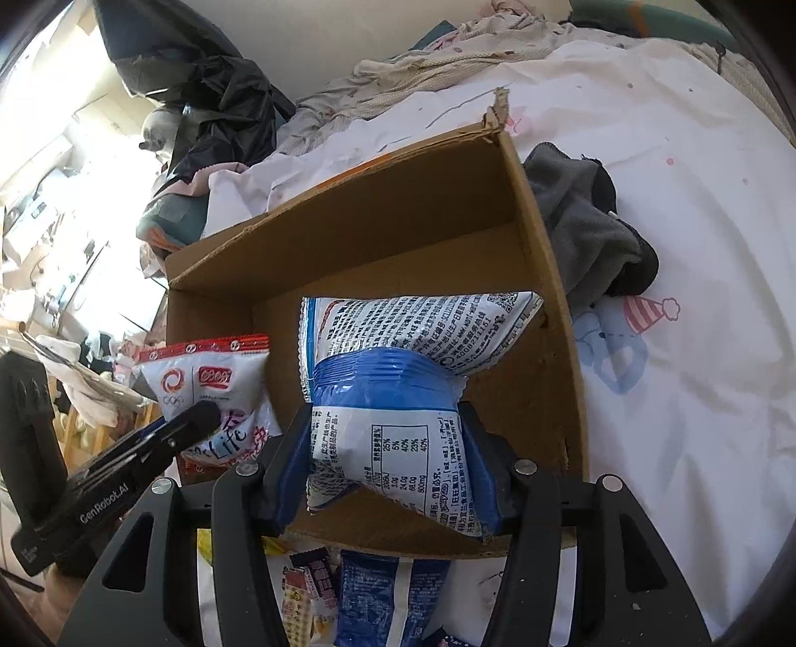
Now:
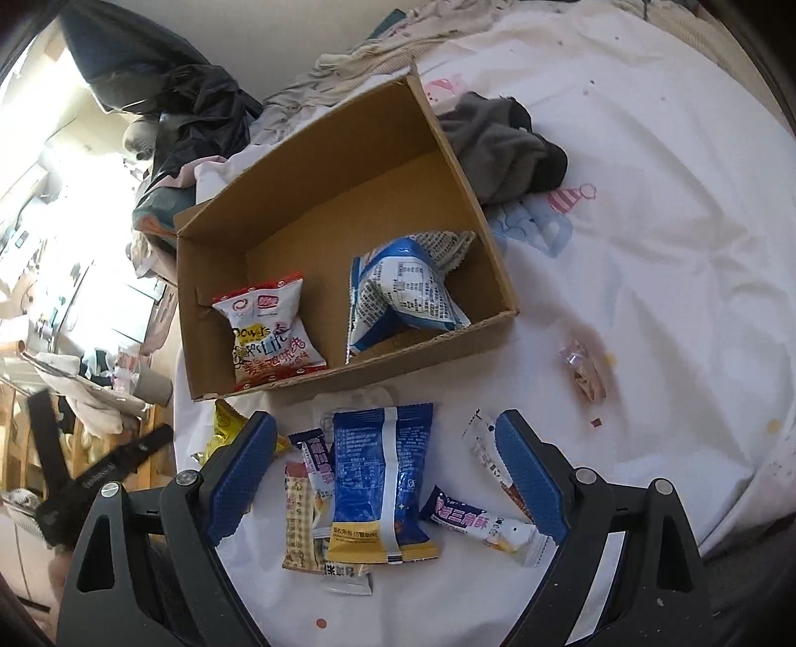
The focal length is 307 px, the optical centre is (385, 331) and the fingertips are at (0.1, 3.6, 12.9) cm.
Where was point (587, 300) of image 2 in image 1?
[645, 463]
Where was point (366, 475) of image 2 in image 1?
[373, 613]
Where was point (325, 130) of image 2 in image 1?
[378, 182]
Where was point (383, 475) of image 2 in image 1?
[390, 617]
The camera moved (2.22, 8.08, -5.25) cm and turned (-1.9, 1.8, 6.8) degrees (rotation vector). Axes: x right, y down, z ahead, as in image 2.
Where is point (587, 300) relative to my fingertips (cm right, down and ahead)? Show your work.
Match in image 1: (645, 463)
Lens distortion: too large to triangulate
Depth ≈ 18.6 cm
Right of the camera ≈ 14.6 cm
Down from the camera ≈ -2.2 cm
Offset = (right, down, depth) − fingertips = (14.6, -2.2, 18.6) − (0.1, 3.6, 12.9) = (14.5, -5.8, 5.7) cm
Between the fingers? no
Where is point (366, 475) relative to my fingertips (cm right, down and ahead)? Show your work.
Match in image 1: (373, 613)
Lens distortion: too large to triangulate
Depth ≈ 19.5 cm
Right of the camera ≈ -1.3 cm
Down from the camera ≈ 10.0 cm
Offset = (right, down, depth) − fingertips = (-1.3, 10.0, 19.5) − (0.1, 3.6, 12.9) = (-1.4, 6.4, 6.6) cm
Between the fingers? no
